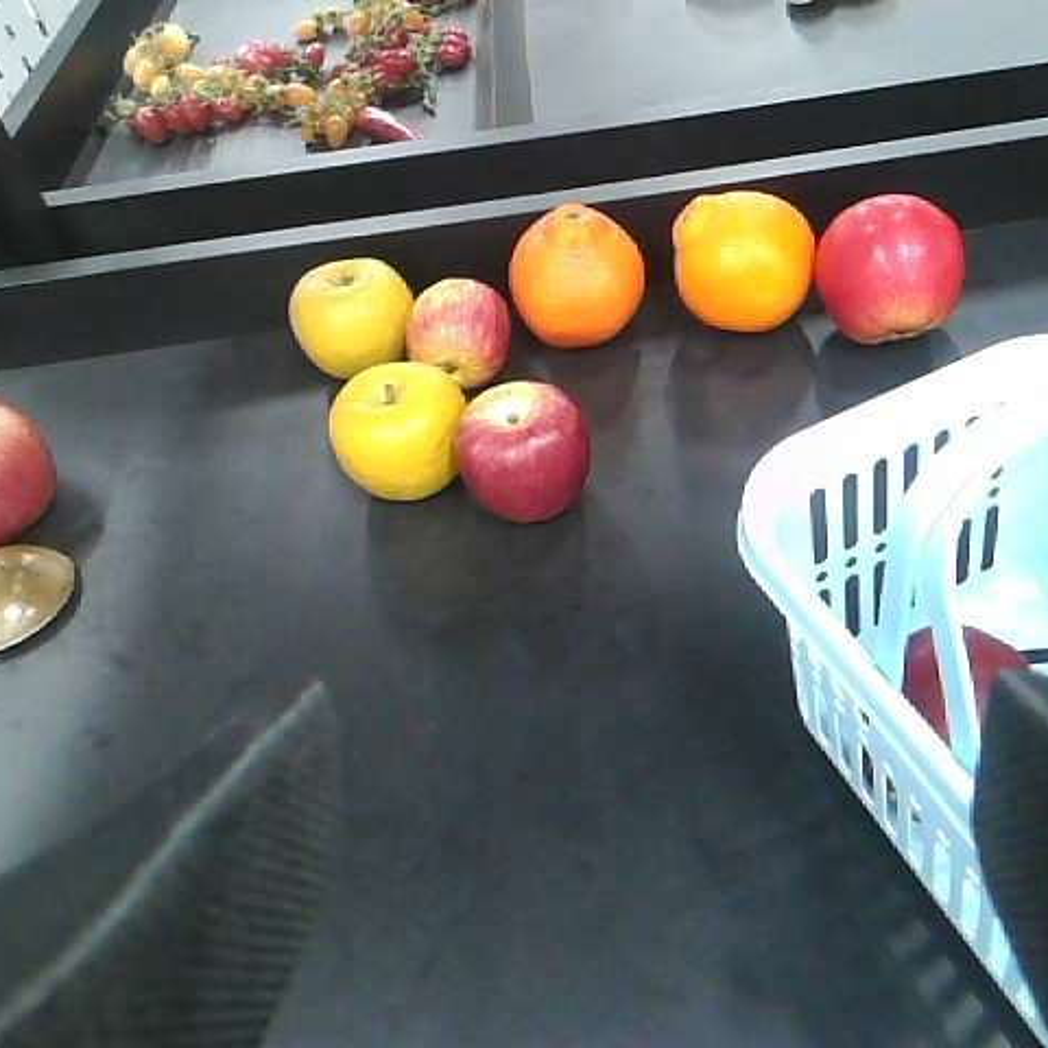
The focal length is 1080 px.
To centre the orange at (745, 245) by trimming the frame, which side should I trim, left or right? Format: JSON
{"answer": "left"}

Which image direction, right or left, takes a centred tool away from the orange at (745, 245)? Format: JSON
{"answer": "left"}

